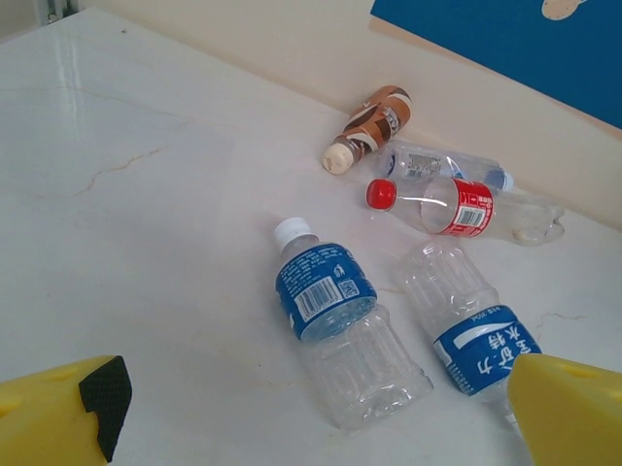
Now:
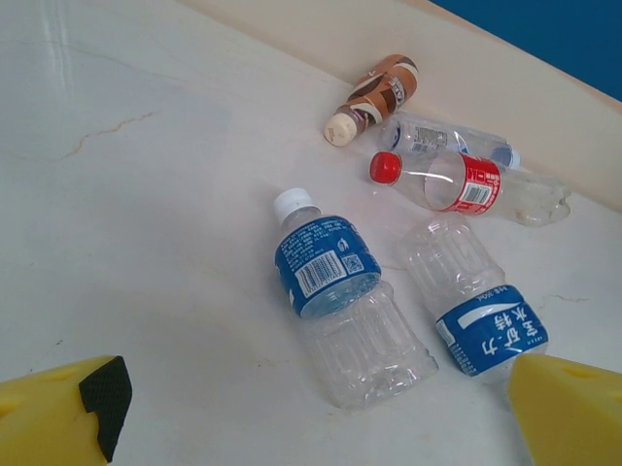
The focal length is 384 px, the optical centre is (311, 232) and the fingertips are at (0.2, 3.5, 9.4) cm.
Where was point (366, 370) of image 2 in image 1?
[363, 391]
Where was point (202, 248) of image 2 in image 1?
[206, 276]
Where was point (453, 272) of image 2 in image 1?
[447, 294]
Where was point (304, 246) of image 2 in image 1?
[302, 272]
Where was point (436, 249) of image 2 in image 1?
[431, 272]
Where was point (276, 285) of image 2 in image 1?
[277, 310]
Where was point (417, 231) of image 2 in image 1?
[413, 255]
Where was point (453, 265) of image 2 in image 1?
[447, 287]
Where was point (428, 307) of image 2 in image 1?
[425, 328]
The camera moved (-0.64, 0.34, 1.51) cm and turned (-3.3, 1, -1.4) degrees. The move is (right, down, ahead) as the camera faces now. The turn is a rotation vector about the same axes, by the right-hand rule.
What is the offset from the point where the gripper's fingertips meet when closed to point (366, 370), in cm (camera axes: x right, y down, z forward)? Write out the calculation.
Match in image 1: (363, 391)
Lens distortion: small
With the camera's turn undone = (363, 391) rotated by (3.3, -1, 1.4) degrees = (352, 366)
Disparity in x = 352 - 366 = -14 px
Pixels from centre = 352 - 311 = 41 px
Depth = (focal length * move right - pixels from centre * move ahead) / disparity = (384 * (-0.64) - 41 * 1.51) / (-14) = (-245.76 - 61.91) / (-14) = -307.67 / (-14) = 22.0 cm
Right of the camera = (x - centre x) * depth / focal length = (366 - 311) * 22.0 / 384 = 3.2 cm
Down from the camera = (y - centre y) * depth / focal length = (370 - 232) * 22.0 / 384 = 7.9 cm
From the fingertips = (right, down, depth) - fingertips = (3.2, 7.9, 22.0) - (0.2, 3.5, 9.4) = (3.0, 4.4, 12.6) cm
Would closing now pinch that exact spot? no
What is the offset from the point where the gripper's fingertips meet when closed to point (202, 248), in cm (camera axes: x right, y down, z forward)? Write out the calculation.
Match in image 1: (206, 276)
Lens distortion: small
With the camera's turn undone = (206, 276) rotated by (3.3, -1, 1.4) degrees = (199, 251)
Disparity in x = 199 - 202 = -3 px, too small to triangulate
Estimated depth: about 28.0 cm
Right of the camera = (x - centre x) * depth / focal length = (202 - 311) * 28.0 / 384 = -7.9 cm
Down from the camera = (y - centre y) * depth / focal length = (248 - 232) * 28.0 / 384 = 1.2 cm
From the fingertips = (right, down, depth) - fingertips = (-7.9, 1.2, 28.0) - (0.2, 3.5, 9.4) = (-8.1, -2.3, 18.6) cm
Would closing now pinch that exact spot? no
